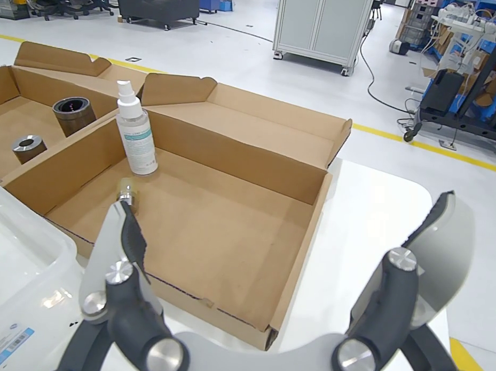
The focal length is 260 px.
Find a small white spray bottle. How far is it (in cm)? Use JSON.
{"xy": [132, 119], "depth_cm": 32.5}
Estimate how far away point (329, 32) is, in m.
2.721
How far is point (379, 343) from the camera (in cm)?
6.4
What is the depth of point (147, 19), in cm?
350.7
